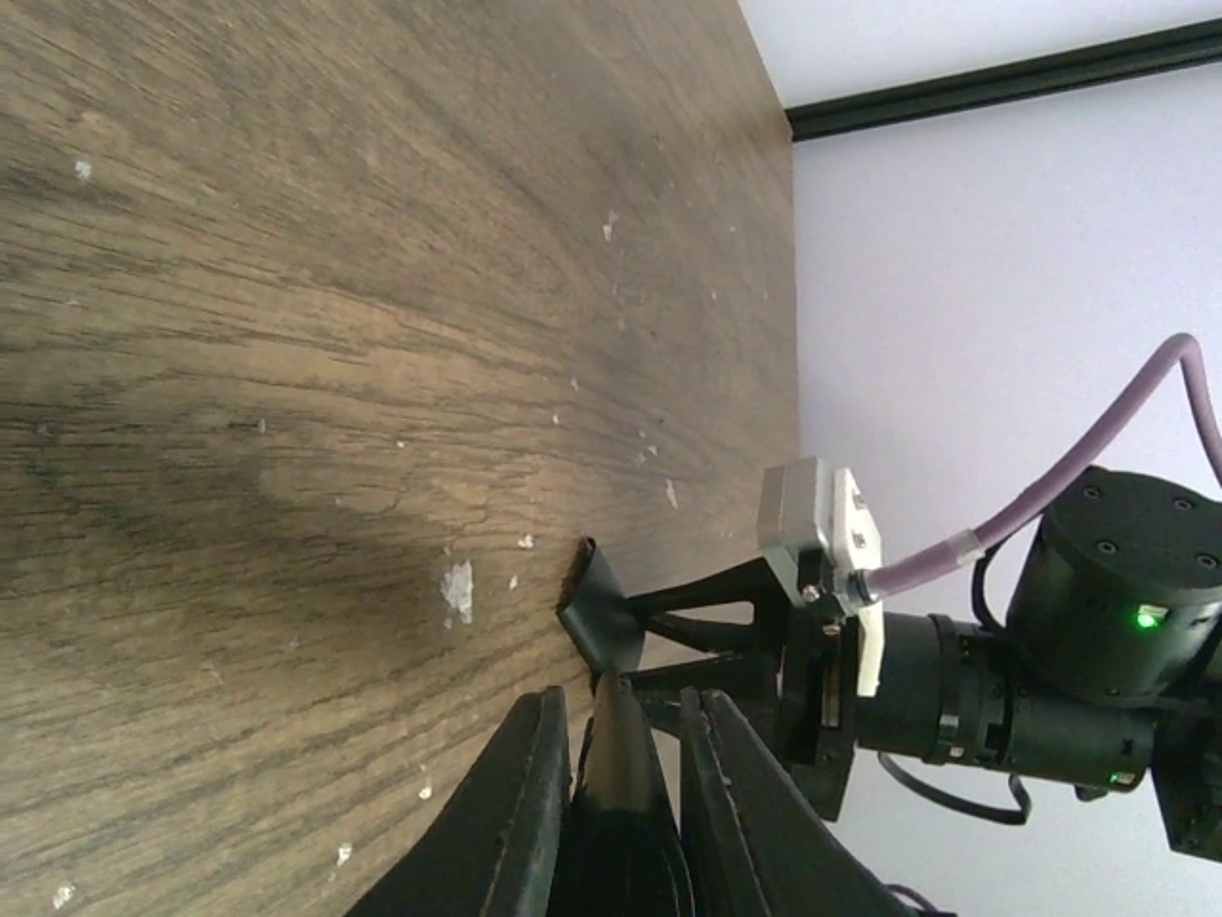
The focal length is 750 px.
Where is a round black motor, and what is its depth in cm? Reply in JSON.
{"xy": [1117, 597], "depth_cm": 23.1}
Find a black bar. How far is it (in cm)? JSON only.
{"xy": [1190, 46], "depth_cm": 71.0}
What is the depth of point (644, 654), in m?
0.359
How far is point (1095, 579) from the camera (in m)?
0.233
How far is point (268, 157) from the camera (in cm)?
17.0
